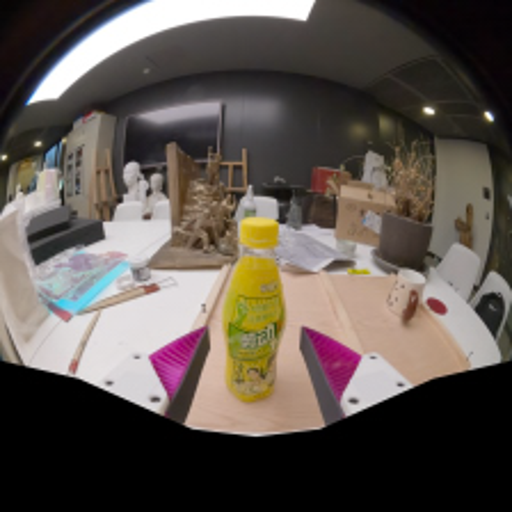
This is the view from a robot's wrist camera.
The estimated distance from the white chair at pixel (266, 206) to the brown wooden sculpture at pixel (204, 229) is 133.2 cm.
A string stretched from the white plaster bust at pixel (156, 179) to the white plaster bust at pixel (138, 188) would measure 27.5 cm.
